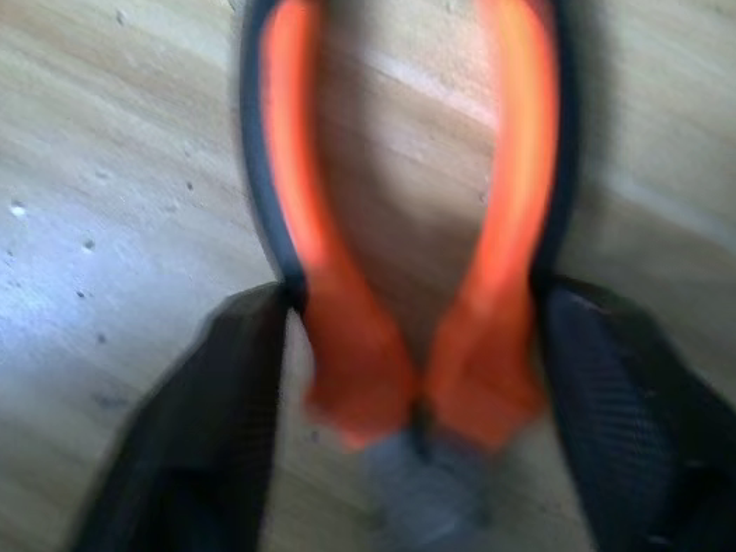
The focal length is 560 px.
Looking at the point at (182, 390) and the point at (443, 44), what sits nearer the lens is the point at (182, 390).
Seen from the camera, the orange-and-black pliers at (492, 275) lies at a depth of 95 millimeters.
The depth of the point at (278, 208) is 97 millimeters.
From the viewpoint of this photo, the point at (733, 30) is 95 millimeters away.
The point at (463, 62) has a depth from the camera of 98 millimeters.
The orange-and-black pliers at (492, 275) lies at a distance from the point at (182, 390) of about 53 millimeters.
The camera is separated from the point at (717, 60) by 96 millimeters.
